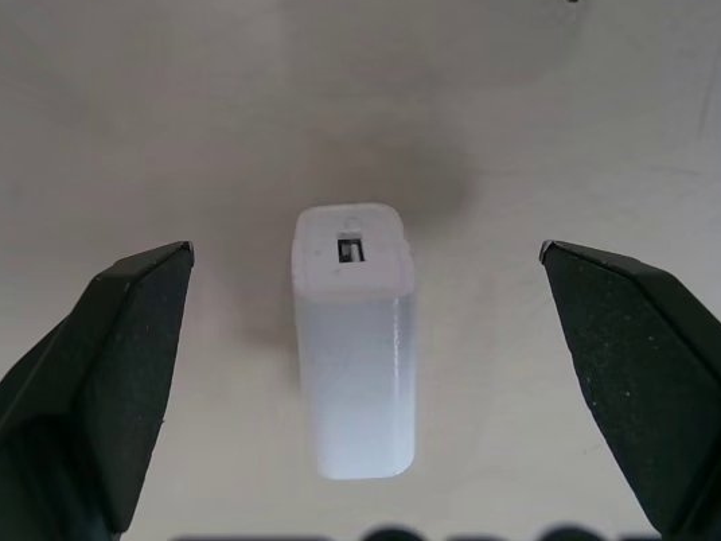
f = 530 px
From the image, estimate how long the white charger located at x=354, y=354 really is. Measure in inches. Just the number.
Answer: 2.3
